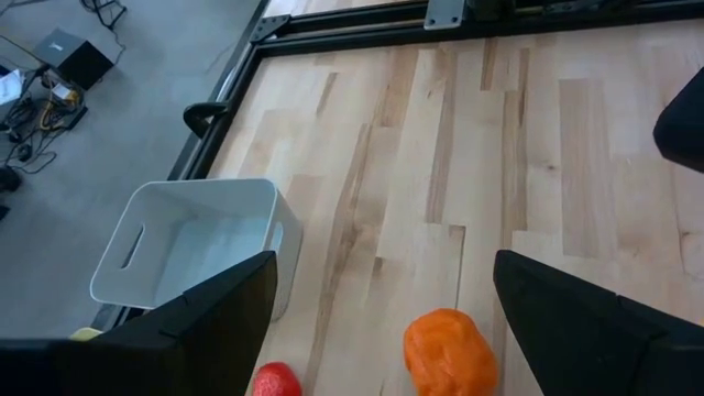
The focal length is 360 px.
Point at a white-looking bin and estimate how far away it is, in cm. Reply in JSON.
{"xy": [196, 224], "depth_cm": 46.4}
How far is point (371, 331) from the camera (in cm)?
34.1
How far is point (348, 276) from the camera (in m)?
0.37
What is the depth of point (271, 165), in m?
0.48
